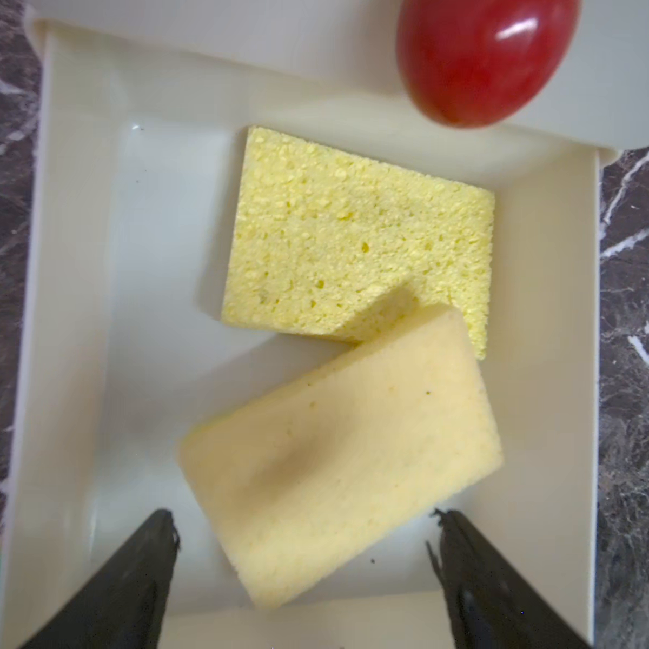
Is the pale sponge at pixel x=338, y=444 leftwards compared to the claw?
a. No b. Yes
a. No
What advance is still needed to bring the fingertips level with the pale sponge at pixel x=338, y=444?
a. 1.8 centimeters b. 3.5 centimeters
b. 3.5 centimeters
